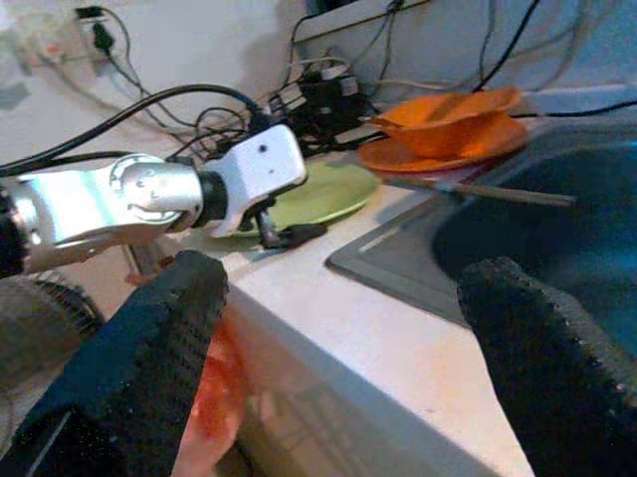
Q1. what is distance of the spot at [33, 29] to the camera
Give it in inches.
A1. 26.3

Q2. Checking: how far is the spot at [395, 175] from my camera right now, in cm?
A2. 50.8

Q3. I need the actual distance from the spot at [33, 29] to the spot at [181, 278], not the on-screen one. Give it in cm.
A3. 81.5

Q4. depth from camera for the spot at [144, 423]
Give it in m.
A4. 0.061

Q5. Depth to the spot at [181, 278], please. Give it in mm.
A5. 82

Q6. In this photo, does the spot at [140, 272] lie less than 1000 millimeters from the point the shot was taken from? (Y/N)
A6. Y.

